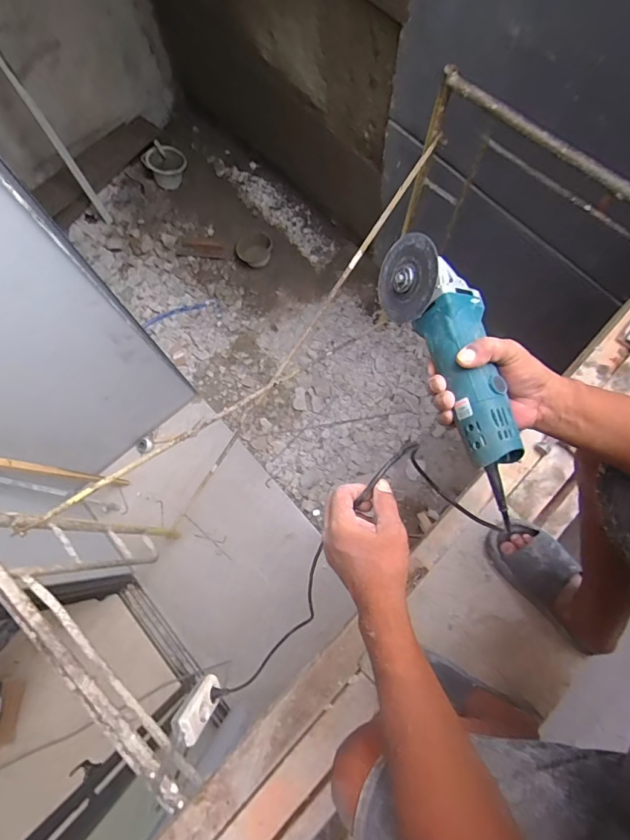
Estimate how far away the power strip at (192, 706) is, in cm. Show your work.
Endpoints: (216, 676), (177, 744)
True size ~ 16.9 cm
Size in pixels = sqrt((216 - 177)**2 + (744 - 676)**2) = 78 px
Focal length ~ 430 px
Depth = focal length * true size / size in pixels = 430 * 16.9 / 78 = 93.2 cm
